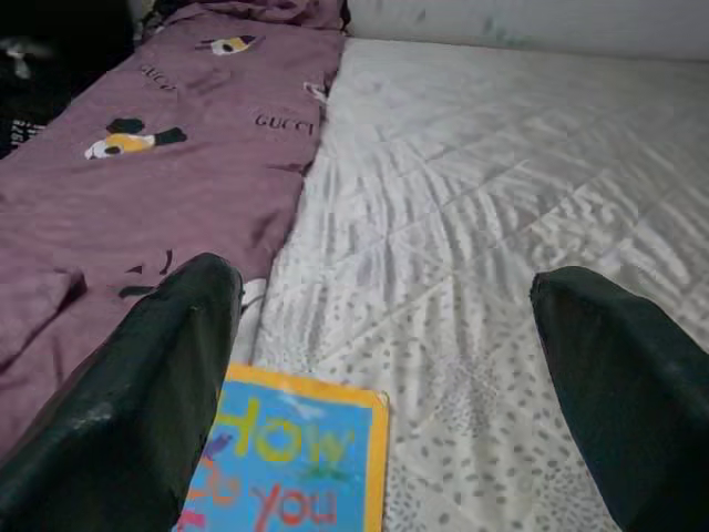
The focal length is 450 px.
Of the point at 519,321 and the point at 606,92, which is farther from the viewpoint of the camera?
the point at 606,92

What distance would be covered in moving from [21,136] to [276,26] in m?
0.633

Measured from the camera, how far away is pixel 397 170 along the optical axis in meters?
0.679

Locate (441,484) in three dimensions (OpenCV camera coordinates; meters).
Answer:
(0.062, 0.160, 0.321)

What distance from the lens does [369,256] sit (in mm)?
514

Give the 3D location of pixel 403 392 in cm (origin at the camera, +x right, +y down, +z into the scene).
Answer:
(4.1, 11.2, 37.9)

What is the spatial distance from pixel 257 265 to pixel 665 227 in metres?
0.532

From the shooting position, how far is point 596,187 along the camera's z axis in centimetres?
67.2

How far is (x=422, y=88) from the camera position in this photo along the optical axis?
96.4 centimetres

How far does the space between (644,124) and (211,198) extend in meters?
0.830

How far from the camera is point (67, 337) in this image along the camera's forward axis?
0.326 m

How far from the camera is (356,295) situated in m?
0.464

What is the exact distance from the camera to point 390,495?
1.028ft

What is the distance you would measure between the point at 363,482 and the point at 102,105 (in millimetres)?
747

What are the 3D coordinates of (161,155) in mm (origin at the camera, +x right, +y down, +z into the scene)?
(-274, -147, 638)

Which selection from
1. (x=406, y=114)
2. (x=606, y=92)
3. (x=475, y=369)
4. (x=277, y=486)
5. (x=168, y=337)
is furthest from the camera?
(x=606, y=92)

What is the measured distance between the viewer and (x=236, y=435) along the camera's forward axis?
0.323m

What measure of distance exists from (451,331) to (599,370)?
365mm

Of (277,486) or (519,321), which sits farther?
(519,321)

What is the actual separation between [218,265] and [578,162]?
772 mm

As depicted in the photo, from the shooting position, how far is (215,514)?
0.281 meters

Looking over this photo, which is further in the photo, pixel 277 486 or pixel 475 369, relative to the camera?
pixel 475 369

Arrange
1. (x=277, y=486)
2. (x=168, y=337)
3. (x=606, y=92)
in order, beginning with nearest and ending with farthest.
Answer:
(x=168, y=337), (x=277, y=486), (x=606, y=92)
